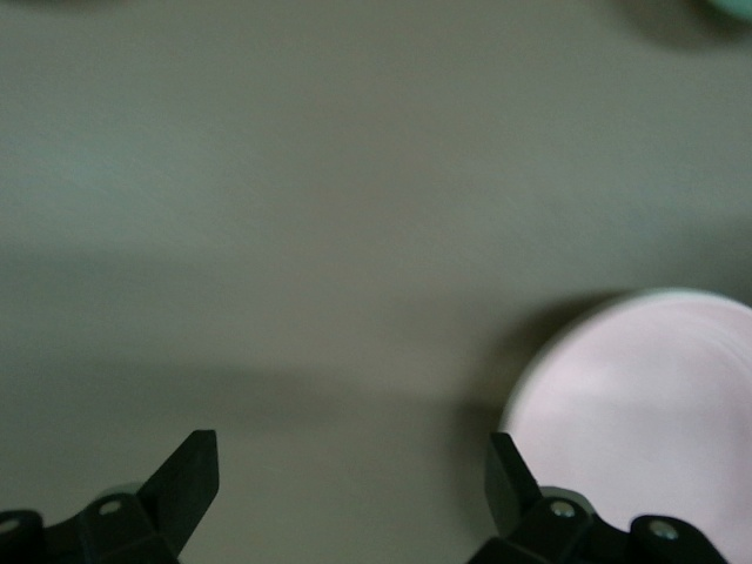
Query: How far to the left or right of where the gripper is pointing is the pink plate at x=628, y=416 (cm)? Tell me briefly.
Result: Maybe 15.3 cm to the right.
Query: if the hand moves 5 cm straight ahead, does it still fall short of the pink plate at x=628, y=416
(yes/no)
Result: Yes
